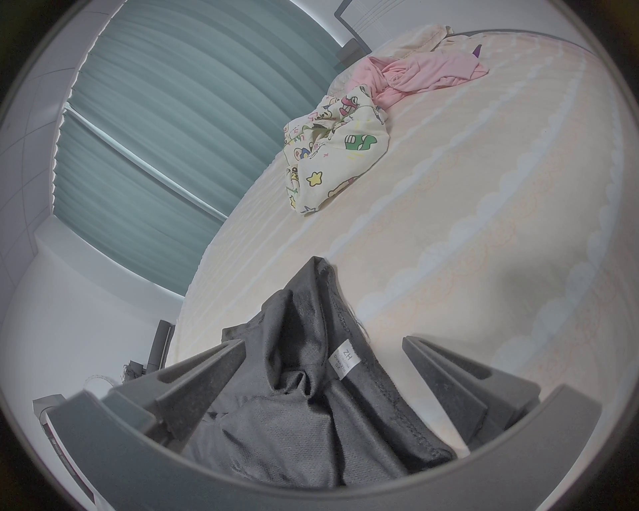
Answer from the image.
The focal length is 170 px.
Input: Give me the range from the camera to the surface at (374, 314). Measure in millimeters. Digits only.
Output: 118
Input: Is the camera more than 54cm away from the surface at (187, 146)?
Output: yes
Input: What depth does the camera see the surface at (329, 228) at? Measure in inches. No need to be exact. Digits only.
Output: 8
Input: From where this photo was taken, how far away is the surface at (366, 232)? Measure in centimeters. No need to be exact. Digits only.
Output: 16
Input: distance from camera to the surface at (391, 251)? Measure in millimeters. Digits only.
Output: 132
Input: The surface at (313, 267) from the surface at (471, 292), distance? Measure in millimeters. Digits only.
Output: 129
